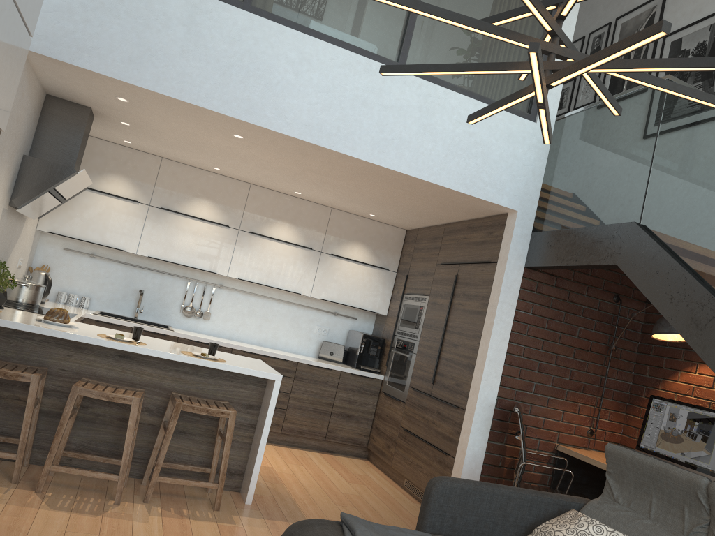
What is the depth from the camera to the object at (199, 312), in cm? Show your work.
Opposite edges: (197, 282), (190, 317)
Actual size across the view ≈ 35.2 cm
Size in pixels = √((197 − 190)² + (317 − 282)²) = 36 px
Focal length ≈ 620 px
Depth = focal length × actual size ÷ size in pixels = 620 × 35.2 ÷ 36 = 606.2 cm
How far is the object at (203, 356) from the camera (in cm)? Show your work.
Opposite edges: (180, 352), (225, 362)
Actual size across the view ≈ 30.3 cm
Size in pixels = √((225 − 180)² + (362 − 352)²) = 46 px
Depth = focal length × actual size ÷ size in pixels = 620 × 30.3 ÷ 46 = 408.4 cm
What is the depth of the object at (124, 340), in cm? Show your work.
Opposite edges: (97, 335), (145, 345)
Actual size across the view ≈ 31.4 cm
Size in pixels = √((145 − 97)² + (345 − 335)²) = 49 px
Depth = focal length × actual size ÷ size in pixels = 620 × 31.4 ÷ 49 = 397.3 cm
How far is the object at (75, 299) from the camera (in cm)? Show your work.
Opposite edges: (56, 297), (89, 303)
Actual size across the view ≈ 31.4 cm
Size in pixels = √((89 − 56)² + (303 − 297)²) = 34 px
Depth = focal length × actual size ÷ size in pixels = 620 × 31.4 ÷ 34 = 572.6 cm
